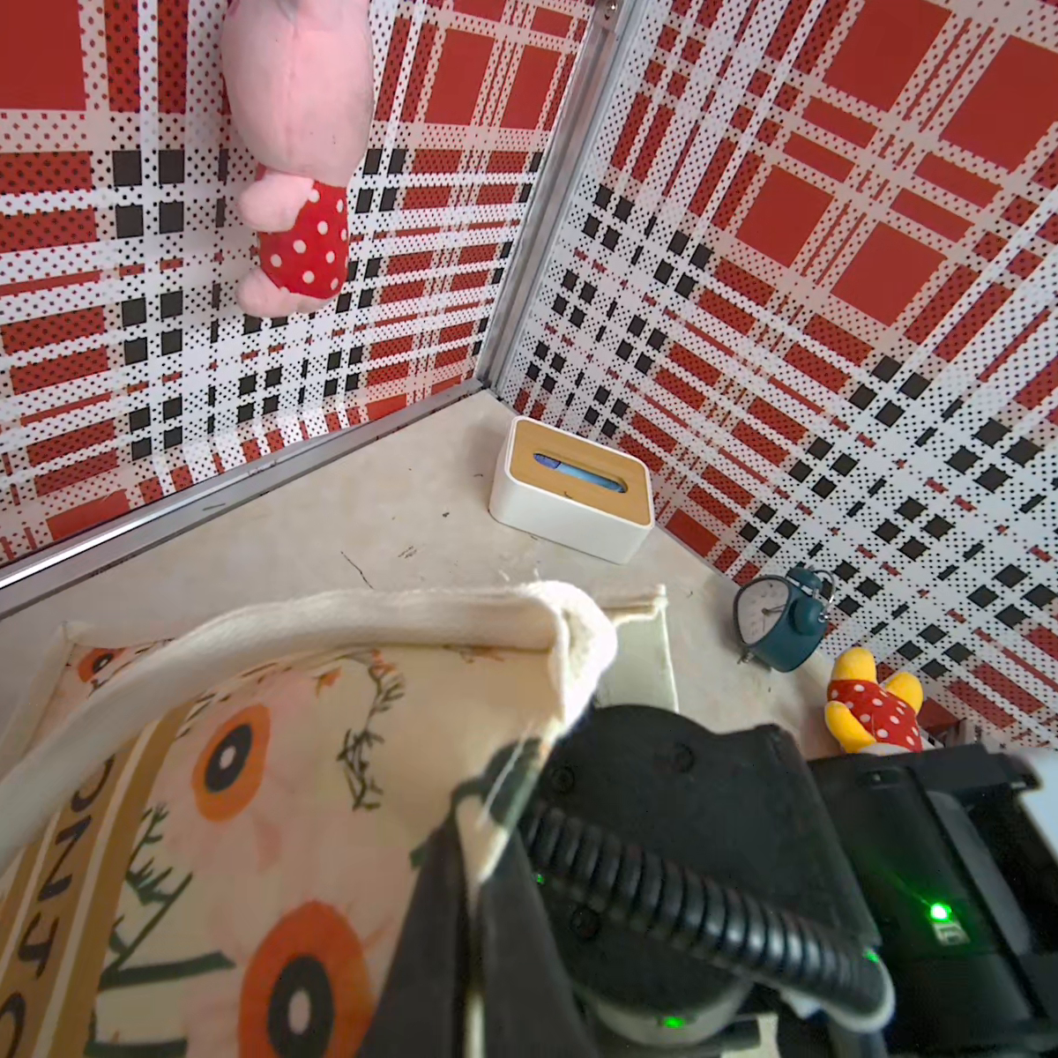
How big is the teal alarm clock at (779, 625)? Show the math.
Actual size ~ 9.5 cm
Edge pixels: (775, 669), (785, 575)
Apparent size = sqrt((785 - 775)**2 + (669 - 575)**2) = 95 px
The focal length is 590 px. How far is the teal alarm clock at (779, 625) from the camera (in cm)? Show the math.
Depth = focal length * actual size / apparent size = 590 * 9.5 / 95 = 59.0 cm
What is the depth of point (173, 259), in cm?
45.4
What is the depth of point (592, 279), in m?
0.778
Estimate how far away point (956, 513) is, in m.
0.638
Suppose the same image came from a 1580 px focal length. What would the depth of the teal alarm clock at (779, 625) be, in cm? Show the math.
Depth = focal length * actual size / apparent size = 1580 * 9.5 / 95 = 158.0 cm
